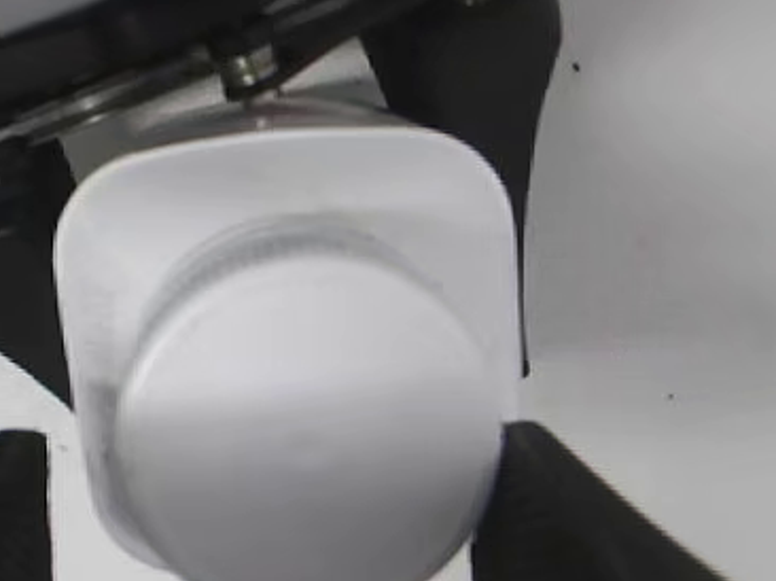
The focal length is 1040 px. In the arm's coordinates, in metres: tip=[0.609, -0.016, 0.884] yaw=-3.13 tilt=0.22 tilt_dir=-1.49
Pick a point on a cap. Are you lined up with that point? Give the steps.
Cap: at (302, 456)
Spot straight below the gripper: (266, 505)
Error right in the image ≈ 0.003 m
Error up in the image ≈ 0.013 m
Image right, in the arm's axes = (cos(yaw), sin(yaw)) = (cos(-3.13), sin(-3.13)) = (-1.000, -0.012)
Image up, in the arm's axes = (-sin(yaw), cos(yaw)) = (0.012, -1.000)
Move = error right * image right + error up * image up = 0.003 * (-1.000, -0.012) + 0.013 * (0.012, -1.000) = (-0.003, -0.013) m
Target = tip + move = (0.609, -0.016) + (-0.003, -0.013) = (0.606, -0.029) m
Length of the move = sqrt((-0.003)^2 + (-0.013)^2) = 0.013 m
Lined up (within 0.02 m)? 0.013 < 0.02, so yes
